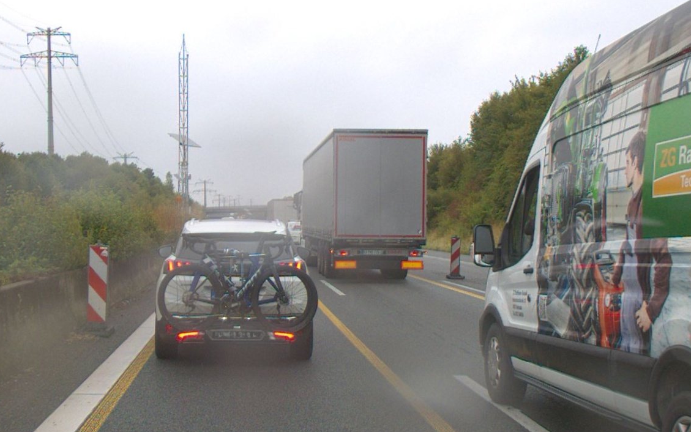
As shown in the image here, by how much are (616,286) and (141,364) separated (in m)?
5.93

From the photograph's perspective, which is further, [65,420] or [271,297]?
[271,297]

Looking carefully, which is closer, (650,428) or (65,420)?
(650,428)

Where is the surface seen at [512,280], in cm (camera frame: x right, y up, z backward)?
(142, -53, -855)

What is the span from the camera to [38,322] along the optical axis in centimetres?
1169

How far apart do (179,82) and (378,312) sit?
44.8 meters

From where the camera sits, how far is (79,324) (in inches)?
535

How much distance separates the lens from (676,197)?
17.9ft

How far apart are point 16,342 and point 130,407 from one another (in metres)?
2.62

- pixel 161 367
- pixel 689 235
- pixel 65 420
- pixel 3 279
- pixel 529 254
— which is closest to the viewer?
pixel 689 235

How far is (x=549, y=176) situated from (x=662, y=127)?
7.44 feet

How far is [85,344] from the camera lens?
1272 cm

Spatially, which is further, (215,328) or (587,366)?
(215,328)

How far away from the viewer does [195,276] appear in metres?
10.5

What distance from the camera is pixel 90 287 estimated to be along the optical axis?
15.8m

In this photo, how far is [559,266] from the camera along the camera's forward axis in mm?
7325

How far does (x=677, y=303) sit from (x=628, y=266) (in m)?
0.64

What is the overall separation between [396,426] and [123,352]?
502cm

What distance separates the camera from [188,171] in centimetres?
6035

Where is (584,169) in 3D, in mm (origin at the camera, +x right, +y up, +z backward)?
(1610, 298, -6829)

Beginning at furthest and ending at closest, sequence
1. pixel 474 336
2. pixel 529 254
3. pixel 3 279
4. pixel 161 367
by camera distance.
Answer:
pixel 474 336 → pixel 3 279 → pixel 161 367 → pixel 529 254

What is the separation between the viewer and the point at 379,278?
95.0ft

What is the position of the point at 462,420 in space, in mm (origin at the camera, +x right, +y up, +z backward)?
(933, -1560, -8005)
